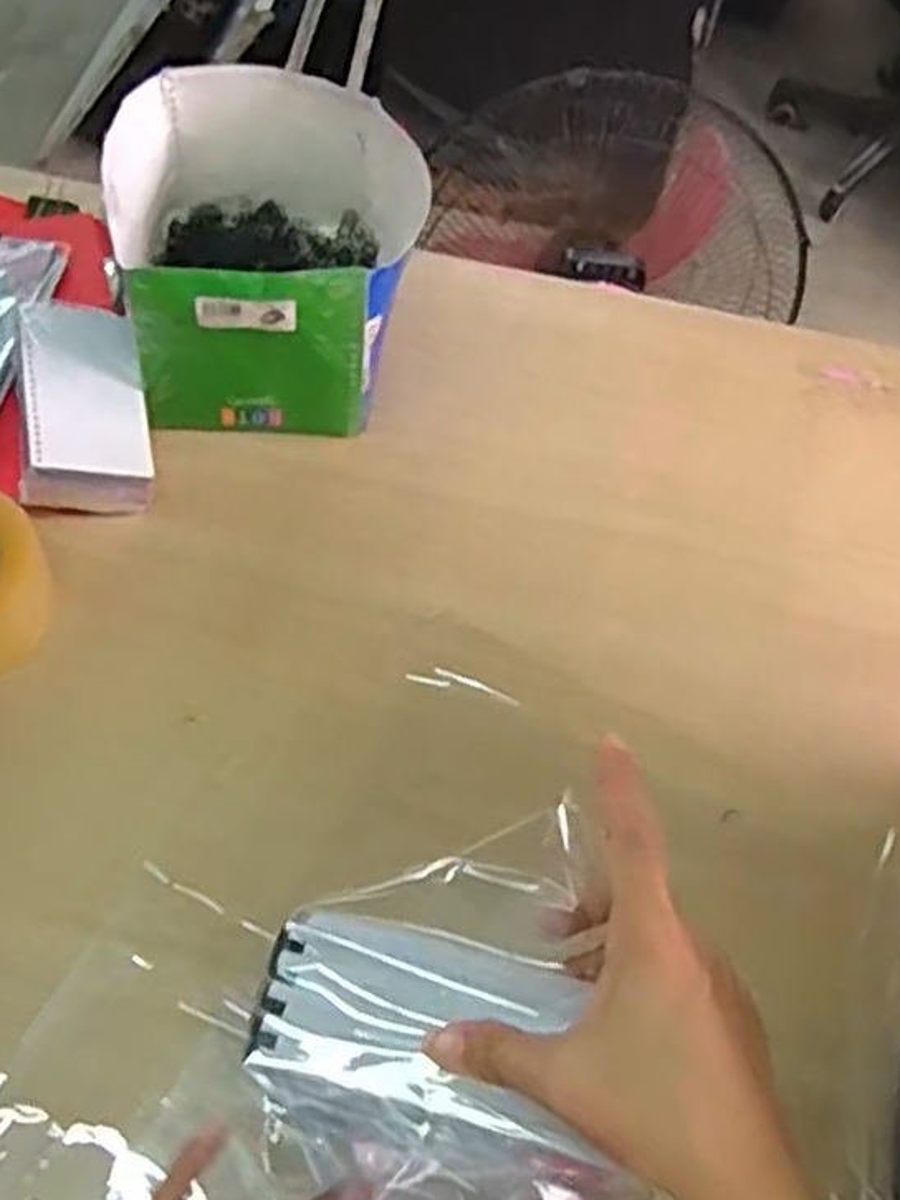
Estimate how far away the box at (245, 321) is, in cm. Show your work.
Edges: (266, 65), (266, 432)
True size: about 26.3 cm
Apparent size = 432 - 65 = 367 px
Focal length: about 1070 px
Distance from the camera = focal length * true size / apparent size = 1070 * 26.3 / 367 = 76.7 cm
